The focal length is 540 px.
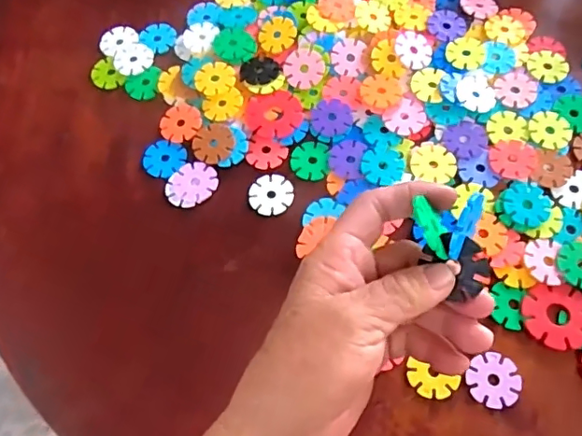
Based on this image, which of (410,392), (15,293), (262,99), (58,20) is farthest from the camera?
(58,20)

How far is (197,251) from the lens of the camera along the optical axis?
1.256 ft

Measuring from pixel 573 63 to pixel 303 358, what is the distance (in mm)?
342

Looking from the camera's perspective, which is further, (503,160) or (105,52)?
(105,52)

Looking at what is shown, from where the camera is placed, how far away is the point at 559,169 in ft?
1.227

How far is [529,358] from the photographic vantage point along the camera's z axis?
1.084 feet

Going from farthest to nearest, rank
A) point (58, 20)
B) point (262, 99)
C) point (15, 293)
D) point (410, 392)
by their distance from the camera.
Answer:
1. point (58, 20)
2. point (262, 99)
3. point (15, 293)
4. point (410, 392)

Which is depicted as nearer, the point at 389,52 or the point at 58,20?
the point at 389,52

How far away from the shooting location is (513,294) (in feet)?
1.136

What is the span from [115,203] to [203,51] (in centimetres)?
14.4

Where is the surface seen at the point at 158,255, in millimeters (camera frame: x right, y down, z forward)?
(-93, 26, 384)

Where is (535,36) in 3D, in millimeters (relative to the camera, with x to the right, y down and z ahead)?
(198, -147, 429)

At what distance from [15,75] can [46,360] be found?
239mm

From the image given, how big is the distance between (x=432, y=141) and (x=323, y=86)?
0.309 feet

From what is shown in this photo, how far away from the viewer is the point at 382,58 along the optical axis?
417 millimetres

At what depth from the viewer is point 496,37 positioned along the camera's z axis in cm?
42.6

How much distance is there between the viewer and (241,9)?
1.503 feet

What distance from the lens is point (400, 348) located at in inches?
10.81

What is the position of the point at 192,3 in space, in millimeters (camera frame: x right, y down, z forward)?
(-85, -186, 465)

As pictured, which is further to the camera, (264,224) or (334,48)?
(334,48)

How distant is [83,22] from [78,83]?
66 millimetres

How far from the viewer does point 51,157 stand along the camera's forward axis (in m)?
0.416

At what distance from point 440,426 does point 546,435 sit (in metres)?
0.061
